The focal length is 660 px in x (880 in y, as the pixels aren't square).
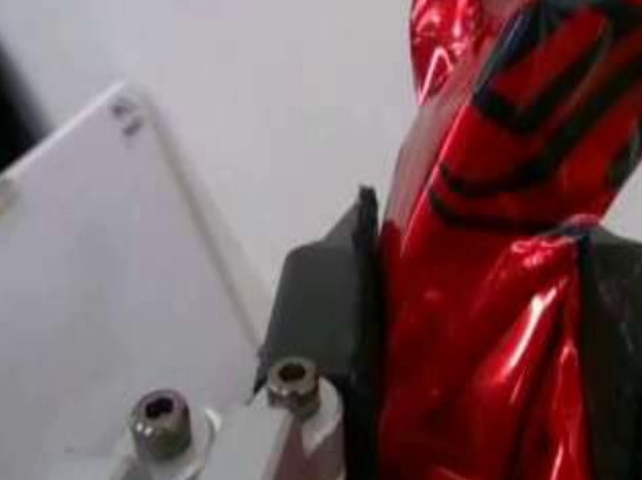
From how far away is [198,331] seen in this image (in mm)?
871

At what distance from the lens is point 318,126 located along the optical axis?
58.6cm

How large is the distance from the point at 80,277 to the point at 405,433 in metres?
0.717

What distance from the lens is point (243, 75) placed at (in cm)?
63.3

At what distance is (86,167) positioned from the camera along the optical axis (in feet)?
2.538

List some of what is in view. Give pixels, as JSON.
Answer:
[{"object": "can", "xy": [550, 206]}]

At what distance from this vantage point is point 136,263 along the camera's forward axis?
0.814 metres

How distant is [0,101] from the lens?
1.119 meters

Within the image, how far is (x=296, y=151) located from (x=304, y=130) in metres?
0.033

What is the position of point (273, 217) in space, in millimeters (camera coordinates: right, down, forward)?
(-49, -18, 730)

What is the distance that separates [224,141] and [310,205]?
12.1 cm

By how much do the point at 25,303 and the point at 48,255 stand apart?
0.142 ft

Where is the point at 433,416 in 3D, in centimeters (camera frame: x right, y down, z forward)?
(1.9, 2.2, 10.8)

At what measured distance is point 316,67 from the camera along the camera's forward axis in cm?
54.7

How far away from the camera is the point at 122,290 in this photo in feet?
2.636
